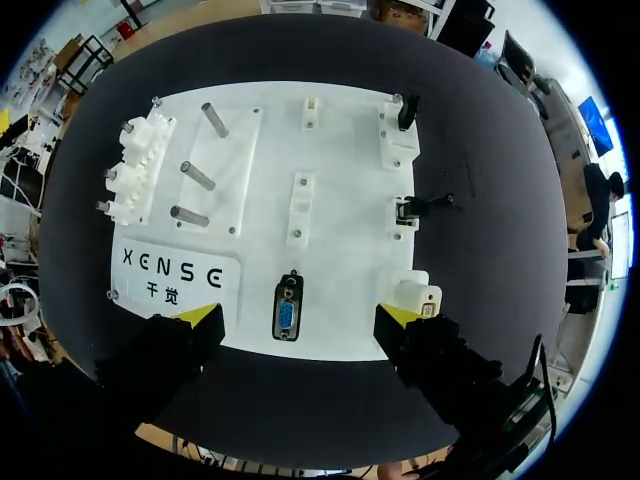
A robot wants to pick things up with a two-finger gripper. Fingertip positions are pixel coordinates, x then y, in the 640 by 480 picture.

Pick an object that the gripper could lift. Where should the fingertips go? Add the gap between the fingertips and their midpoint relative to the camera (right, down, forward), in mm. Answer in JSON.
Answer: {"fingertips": [[291, 112], [329, 114]], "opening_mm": 35, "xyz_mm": [2, -107, 168]}

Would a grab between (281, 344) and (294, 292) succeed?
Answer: No

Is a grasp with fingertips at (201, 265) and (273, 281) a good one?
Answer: No

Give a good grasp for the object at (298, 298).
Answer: [[262, 300], [318, 307]]

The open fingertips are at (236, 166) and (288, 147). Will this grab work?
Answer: No

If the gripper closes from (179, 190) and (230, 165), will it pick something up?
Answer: Yes

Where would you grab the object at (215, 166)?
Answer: [[161, 187], [260, 158]]

